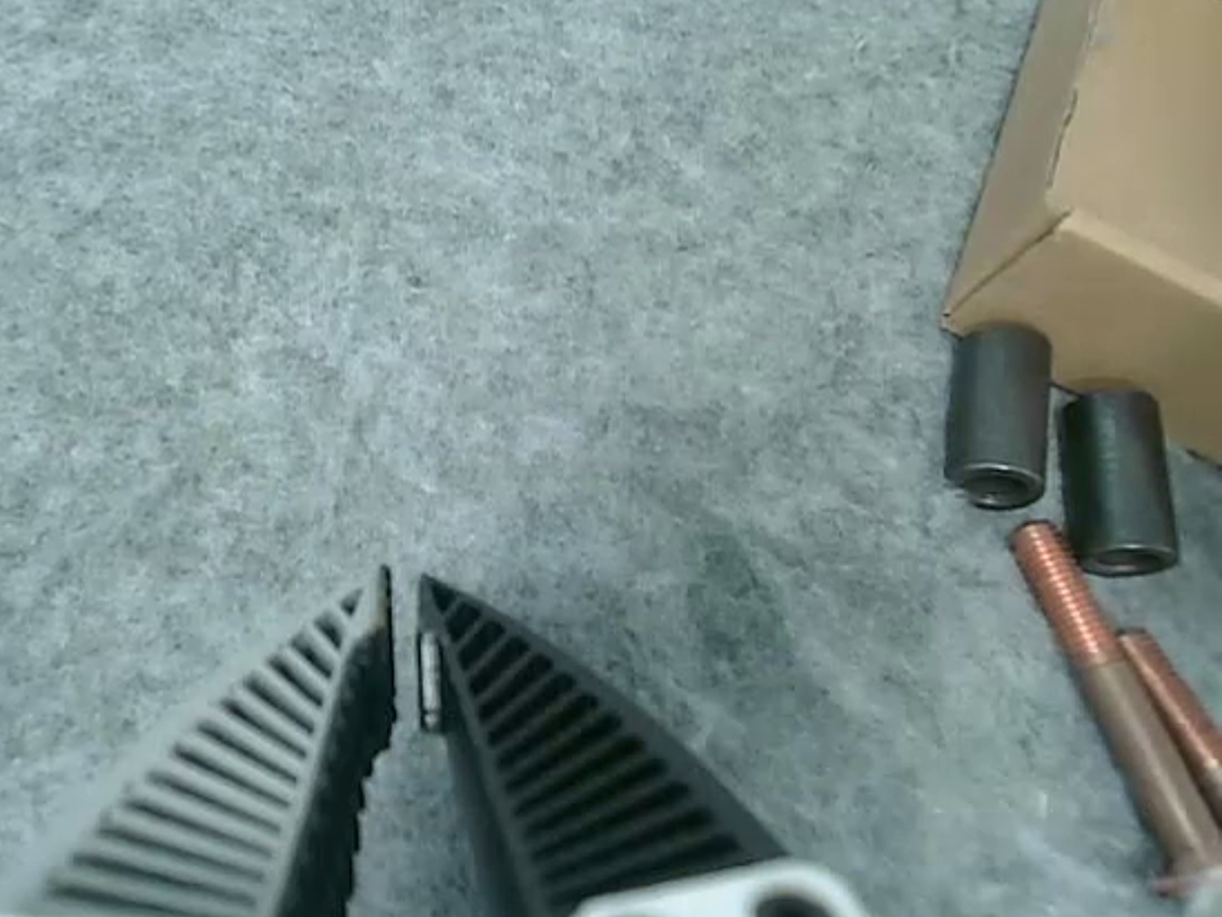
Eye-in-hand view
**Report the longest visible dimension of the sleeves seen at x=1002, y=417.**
38 millimeters

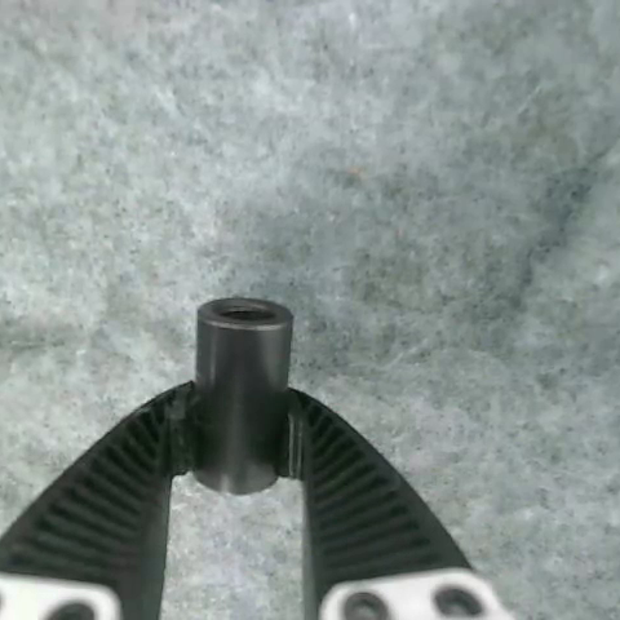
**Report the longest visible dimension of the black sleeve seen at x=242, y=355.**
39 millimeters

